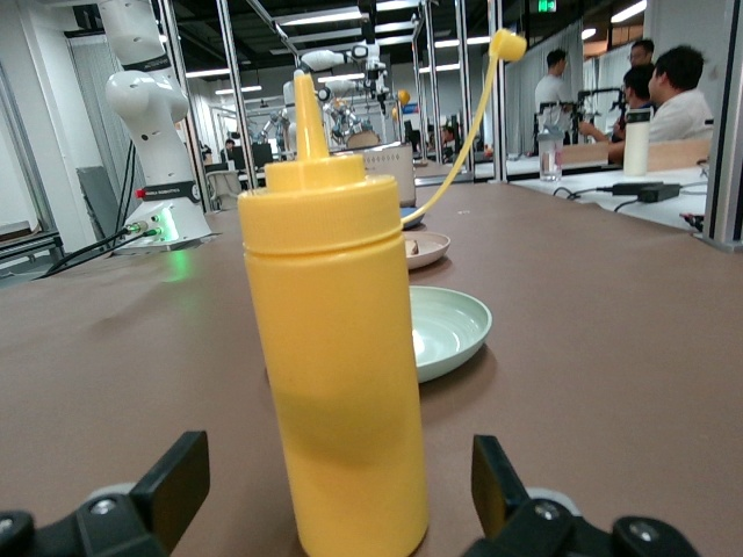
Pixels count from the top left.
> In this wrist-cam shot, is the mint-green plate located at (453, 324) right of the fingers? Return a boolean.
true
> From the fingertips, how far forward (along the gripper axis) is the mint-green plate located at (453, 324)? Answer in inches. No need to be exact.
10 inches
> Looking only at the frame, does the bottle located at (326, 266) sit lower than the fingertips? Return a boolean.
false
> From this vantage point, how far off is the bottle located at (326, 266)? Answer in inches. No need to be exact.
6 inches
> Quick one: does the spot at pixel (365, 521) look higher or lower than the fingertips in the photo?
lower
